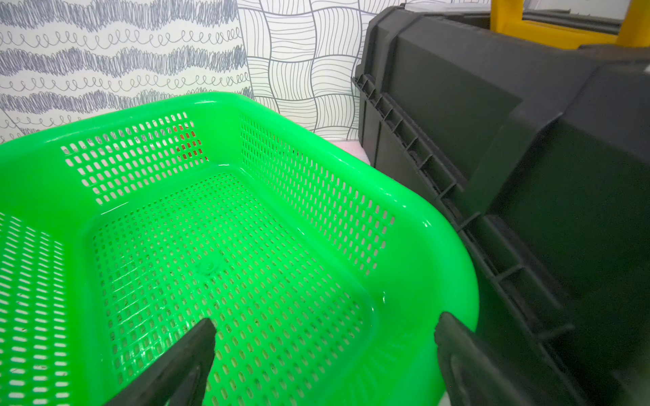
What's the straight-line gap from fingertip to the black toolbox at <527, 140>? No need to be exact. roughly 12 centimeters
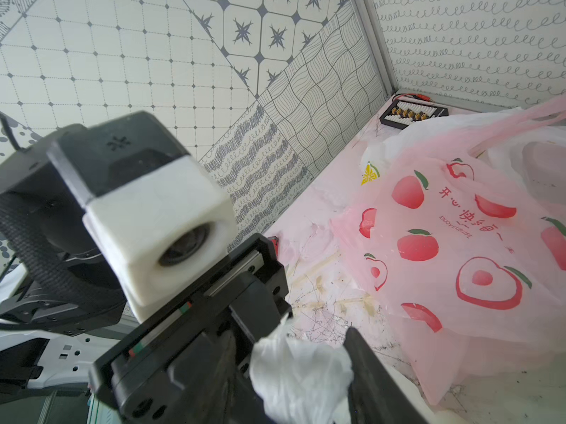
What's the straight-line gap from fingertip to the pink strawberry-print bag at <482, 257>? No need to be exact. roughly 32 centimeters
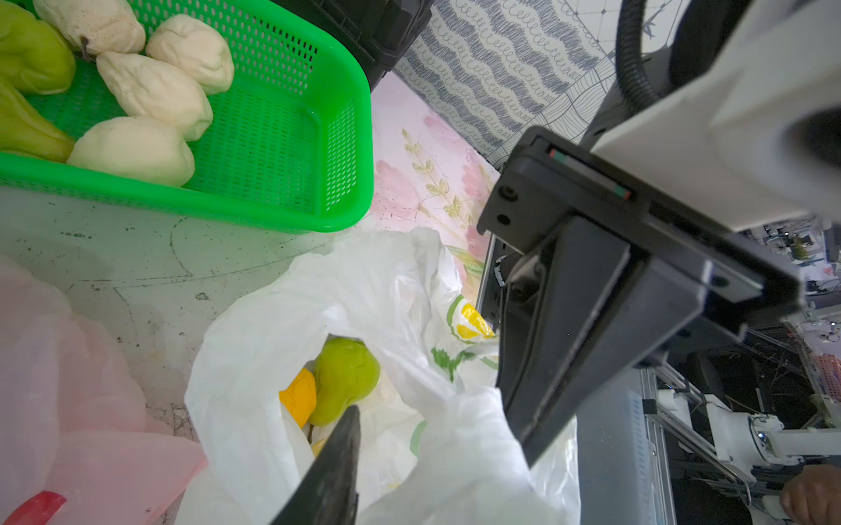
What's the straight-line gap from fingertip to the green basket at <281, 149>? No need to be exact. roughly 40 centimeters
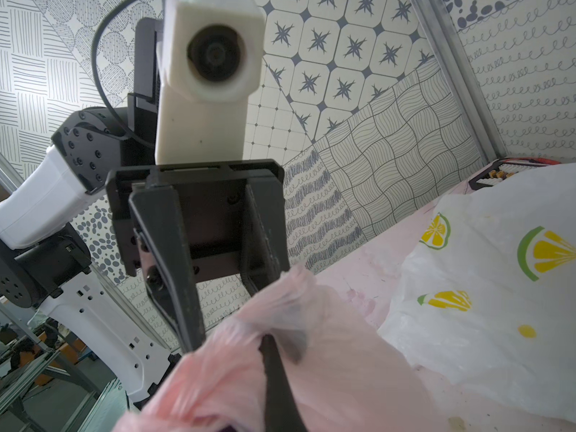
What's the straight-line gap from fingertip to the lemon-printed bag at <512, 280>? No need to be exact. roughly 39 centimeters
